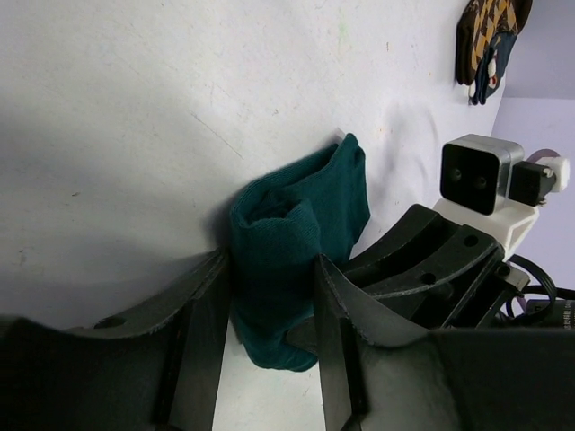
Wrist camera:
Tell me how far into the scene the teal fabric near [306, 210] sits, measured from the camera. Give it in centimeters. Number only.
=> 15.2
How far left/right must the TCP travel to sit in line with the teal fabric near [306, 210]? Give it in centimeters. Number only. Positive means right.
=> 1.5
